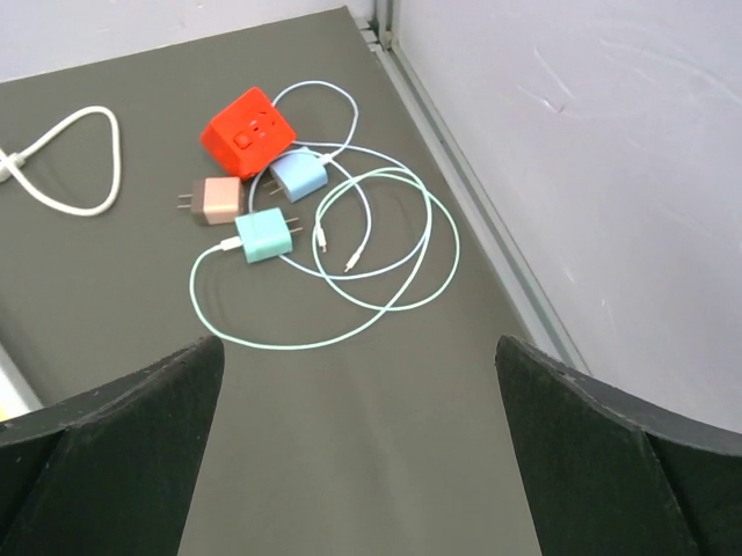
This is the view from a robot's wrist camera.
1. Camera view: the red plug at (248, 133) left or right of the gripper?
In the photo, the red plug at (248, 133) is found to the left of the gripper.
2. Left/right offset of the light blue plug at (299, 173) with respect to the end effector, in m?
The side-to-side move that centers the gripper on the light blue plug at (299, 173) is 0.065 metres to the left.
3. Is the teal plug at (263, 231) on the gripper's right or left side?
Horizontally, the teal plug at (263, 231) is offset from the gripper to the left.
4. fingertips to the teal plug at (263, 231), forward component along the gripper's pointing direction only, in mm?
Along where the gripper points, the separation between its tips and the teal plug at (263, 231) is 217 millimetres.
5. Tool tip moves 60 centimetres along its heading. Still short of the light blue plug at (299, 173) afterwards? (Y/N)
N.
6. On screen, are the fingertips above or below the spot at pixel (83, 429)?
In the frame, the fingertips are above the spot at pixel (83, 429).
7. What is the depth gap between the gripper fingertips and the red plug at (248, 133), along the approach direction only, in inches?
Looking down the gripper's axis, the fingertips are behind the red plug at (248, 133) by 11.5 inches.
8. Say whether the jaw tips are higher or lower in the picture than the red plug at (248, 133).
In the picture, the jaw tips appear lower than the red plug at (248, 133).
